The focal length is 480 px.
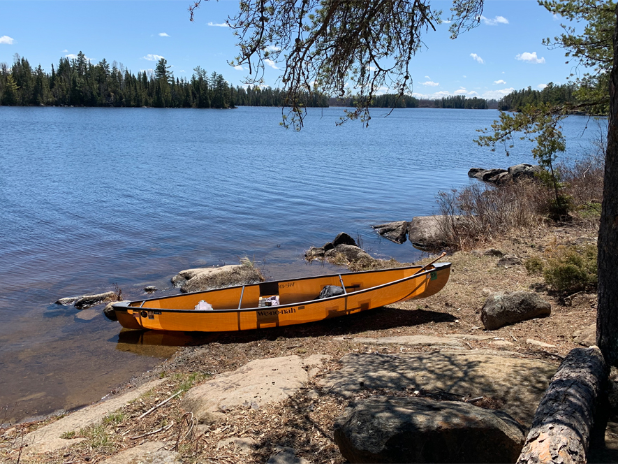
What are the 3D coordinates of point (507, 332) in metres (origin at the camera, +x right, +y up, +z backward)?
(2.88, -1.46, -6.99)

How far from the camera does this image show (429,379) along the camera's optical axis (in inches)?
194

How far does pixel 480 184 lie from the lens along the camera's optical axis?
25.8m

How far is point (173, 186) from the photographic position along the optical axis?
2469 cm

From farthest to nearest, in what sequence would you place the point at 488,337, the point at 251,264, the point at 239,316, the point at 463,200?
1. the point at 463,200
2. the point at 251,264
3. the point at 239,316
4. the point at 488,337

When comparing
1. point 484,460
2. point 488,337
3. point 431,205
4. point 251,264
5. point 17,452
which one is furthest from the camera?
point 431,205

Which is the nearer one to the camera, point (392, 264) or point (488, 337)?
point (488, 337)

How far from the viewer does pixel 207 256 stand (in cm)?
1439

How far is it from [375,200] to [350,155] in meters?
16.3

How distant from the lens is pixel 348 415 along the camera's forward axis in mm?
3889

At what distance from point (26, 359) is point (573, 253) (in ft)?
30.5

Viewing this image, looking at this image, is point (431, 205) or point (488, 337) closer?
point (488, 337)

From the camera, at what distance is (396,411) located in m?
3.54

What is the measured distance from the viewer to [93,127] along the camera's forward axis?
195ft

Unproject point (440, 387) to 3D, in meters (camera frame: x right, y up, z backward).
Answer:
(1.29, -1.52, -4.70)

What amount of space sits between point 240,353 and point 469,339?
11.8ft

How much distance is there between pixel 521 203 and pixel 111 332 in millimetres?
10839

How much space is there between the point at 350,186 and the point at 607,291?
69.5 feet

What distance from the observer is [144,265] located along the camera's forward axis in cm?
1350

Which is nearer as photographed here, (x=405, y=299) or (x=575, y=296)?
(x=575, y=296)

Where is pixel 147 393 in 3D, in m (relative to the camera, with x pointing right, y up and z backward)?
(-2.07, -2.07, -6.17)

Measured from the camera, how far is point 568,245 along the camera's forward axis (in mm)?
9590

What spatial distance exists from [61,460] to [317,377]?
2699 mm
